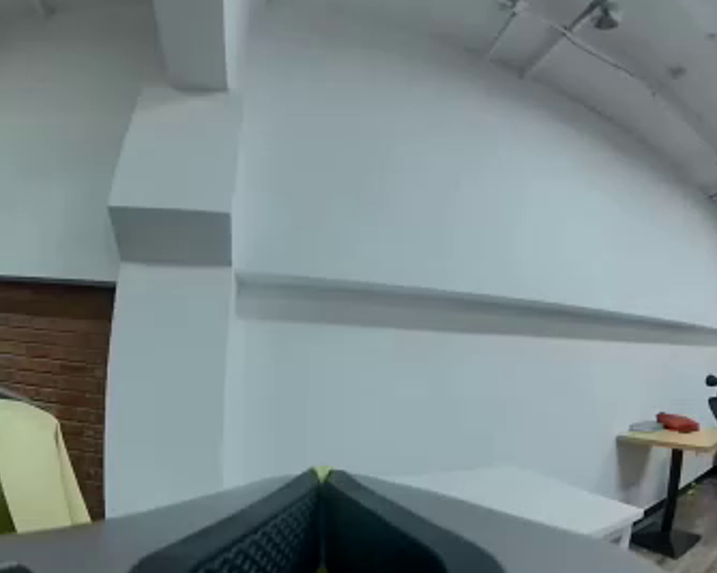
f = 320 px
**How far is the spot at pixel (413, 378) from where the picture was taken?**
around 134.9 cm

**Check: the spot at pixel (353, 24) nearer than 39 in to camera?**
no

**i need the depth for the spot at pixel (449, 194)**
around 144.4 cm

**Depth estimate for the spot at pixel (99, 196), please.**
around 102.3 cm

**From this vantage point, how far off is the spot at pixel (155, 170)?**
around 90.2 cm

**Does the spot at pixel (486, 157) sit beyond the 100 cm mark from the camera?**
yes

